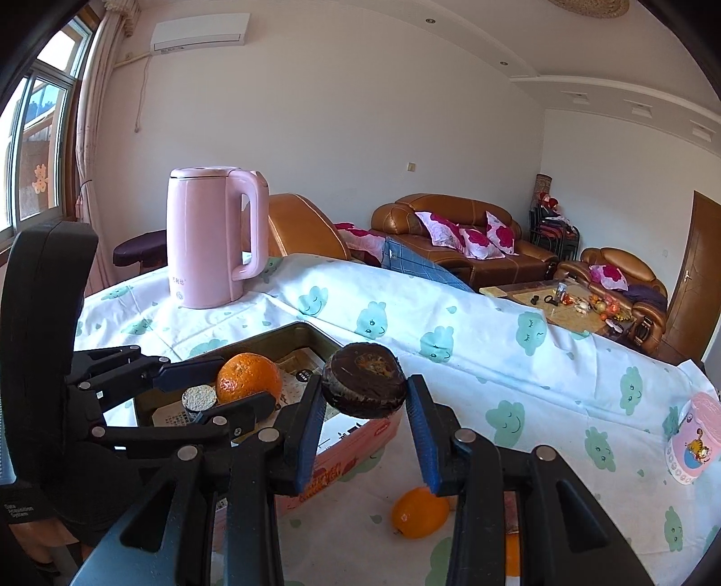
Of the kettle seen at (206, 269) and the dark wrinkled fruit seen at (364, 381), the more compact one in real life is the dark wrinkled fruit.
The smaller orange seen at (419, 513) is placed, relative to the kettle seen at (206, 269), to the right in this shot.
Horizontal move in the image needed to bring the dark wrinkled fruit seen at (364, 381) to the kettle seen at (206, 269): left.
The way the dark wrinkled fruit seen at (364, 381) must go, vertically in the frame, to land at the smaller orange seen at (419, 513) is down.
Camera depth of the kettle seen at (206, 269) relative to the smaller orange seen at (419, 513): farther.
